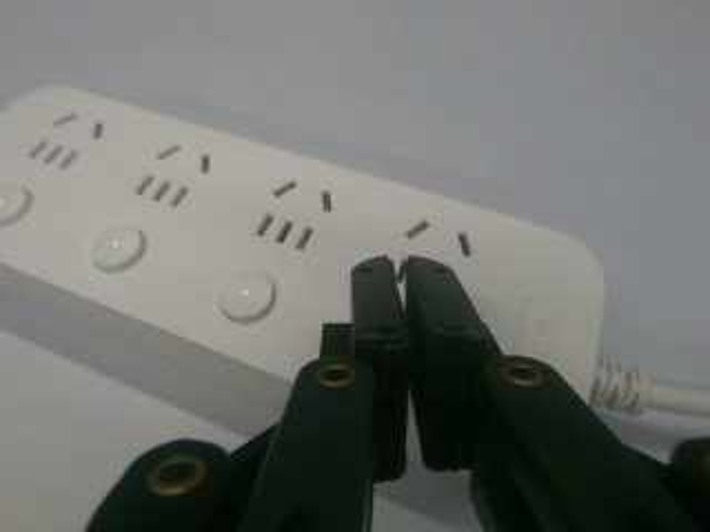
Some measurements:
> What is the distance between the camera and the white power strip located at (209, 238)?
About 14.1 cm.
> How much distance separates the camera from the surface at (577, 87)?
About 21.8 cm.
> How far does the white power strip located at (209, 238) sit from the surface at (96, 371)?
About 5.9 cm.
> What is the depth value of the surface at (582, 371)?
About 11.9 cm.
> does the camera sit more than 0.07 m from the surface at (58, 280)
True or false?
True.
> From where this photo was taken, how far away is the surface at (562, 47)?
About 23.3 cm.
